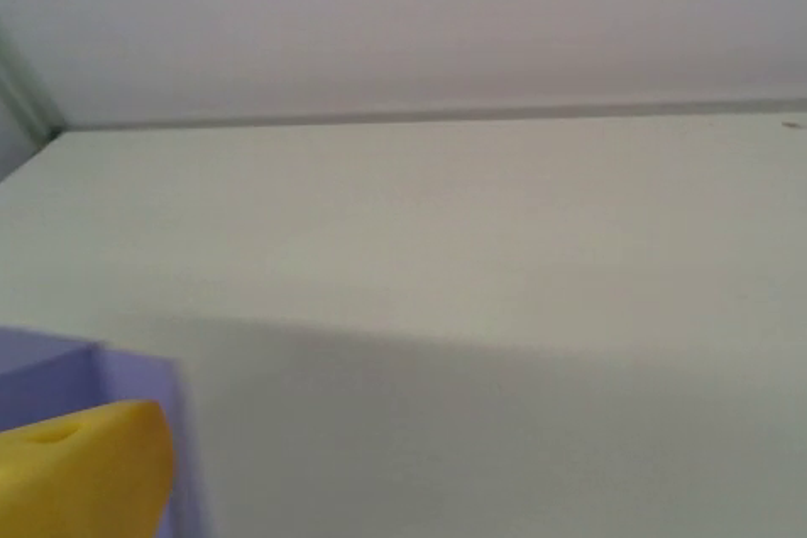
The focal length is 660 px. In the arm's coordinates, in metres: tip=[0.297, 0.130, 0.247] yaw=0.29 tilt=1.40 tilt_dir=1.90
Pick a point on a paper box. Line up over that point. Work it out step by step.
Paper box: pixel (22, 373)
Spot straight below the gripper: below the picture
Offset right in the picture ≈ -0.150 m
Offset up in the picture ≈ 0.061 m
Picture right, in the arm's axes = (cos(yaw), sin(yaw)) = (cos(0.29), sin(0.29)) = (0.958, 0.286)
Picture up, in the arm's axes = (-sin(yaw), cos(yaw)) = (-0.286, 0.958)
Move = offset right × picture right + offset up × picture up = -0.150 × (0.958, 0.286) + 0.061 × (-0.286, 0.958) = (-0.161, 0.016) m
Goal = tip + move = (0.297, 0.130) + (-0.161, 0.016) = (0.136, 0.146) m
Length of the move = √((-0.161)² + 0.016²) = 0.162 m
Already lined up (within 0.02 m)? 0.162 ≥ 0.02, so no
